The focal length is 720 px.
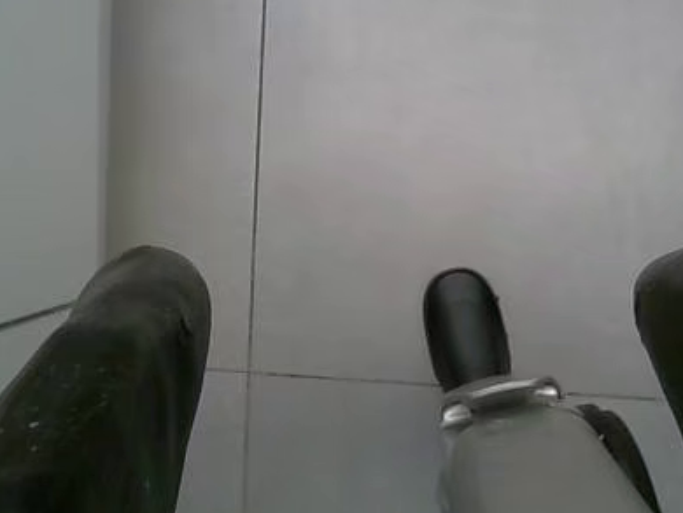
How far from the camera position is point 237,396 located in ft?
2.205

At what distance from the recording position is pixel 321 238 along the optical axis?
65.2 cm

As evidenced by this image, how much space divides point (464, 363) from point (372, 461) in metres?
0.153

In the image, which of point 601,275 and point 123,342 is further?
point 601,275

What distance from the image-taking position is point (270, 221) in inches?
25.81

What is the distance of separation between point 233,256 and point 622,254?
352mm

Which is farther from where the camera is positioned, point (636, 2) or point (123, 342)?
point (636, 2)

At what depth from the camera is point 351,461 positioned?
0.666 metres

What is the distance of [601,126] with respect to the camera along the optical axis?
61.9cm

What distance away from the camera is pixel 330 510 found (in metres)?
0.671

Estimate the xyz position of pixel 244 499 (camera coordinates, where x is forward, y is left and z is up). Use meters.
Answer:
(0.679, 0.091, -0.229)

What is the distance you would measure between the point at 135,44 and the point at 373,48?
216mm

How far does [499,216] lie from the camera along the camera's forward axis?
2.086 ft

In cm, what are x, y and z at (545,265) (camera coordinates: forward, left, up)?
(63.6, -18.4, -0.8)

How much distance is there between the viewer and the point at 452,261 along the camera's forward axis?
25.33 inches

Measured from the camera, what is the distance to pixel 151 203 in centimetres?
66.5

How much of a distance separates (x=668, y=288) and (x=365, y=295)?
21.96 inches

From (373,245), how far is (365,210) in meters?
0.033

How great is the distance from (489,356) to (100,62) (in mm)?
408

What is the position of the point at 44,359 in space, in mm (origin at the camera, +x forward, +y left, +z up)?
(71, 29, -10)

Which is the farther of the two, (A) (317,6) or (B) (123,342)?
(A) (317,6)
